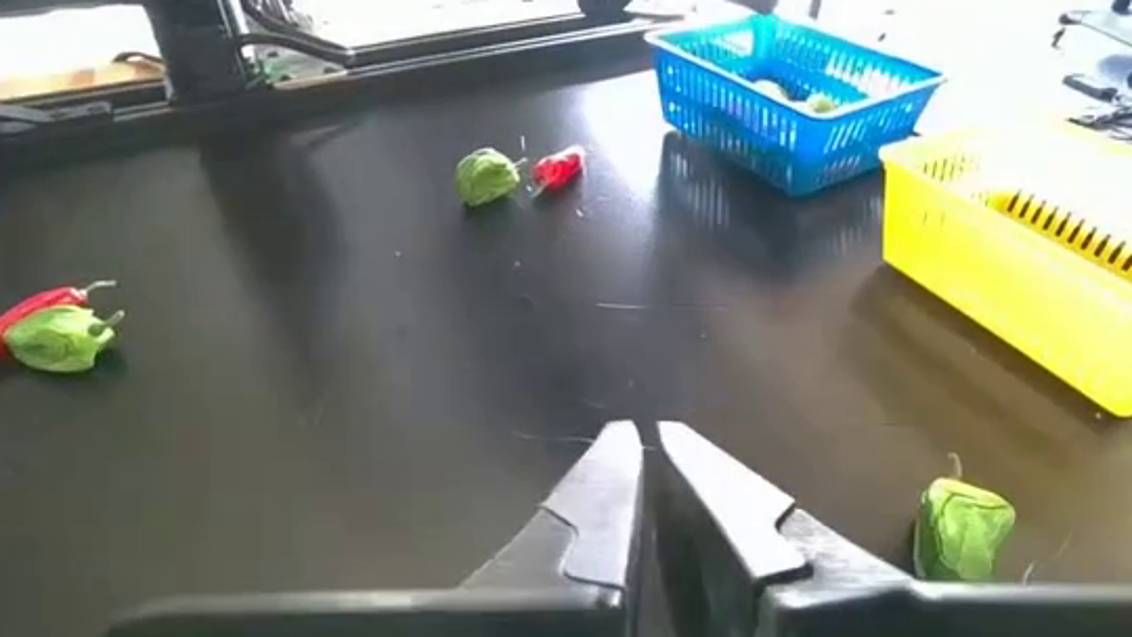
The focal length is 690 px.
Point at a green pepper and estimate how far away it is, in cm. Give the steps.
Pixel: (59, 340)
Opposite edges: (62, 306), (62, 371)
Span in the image = 371 - 306 = 65 px
Physical span ≈ 2.7 cm
Distance from the camera = focal length * physical span / span in the image = 690 * 2.7 / 65 = 28.7 cm
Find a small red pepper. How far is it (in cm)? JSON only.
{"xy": [558, 168], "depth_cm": 40.1}
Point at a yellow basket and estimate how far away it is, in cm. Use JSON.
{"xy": [1061, 277], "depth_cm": 26.1}
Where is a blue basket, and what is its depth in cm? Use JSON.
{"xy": [810, 147], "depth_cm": 36.7}
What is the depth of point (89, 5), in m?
0.411
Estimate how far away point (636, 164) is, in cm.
43.3
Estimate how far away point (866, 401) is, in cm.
27.9
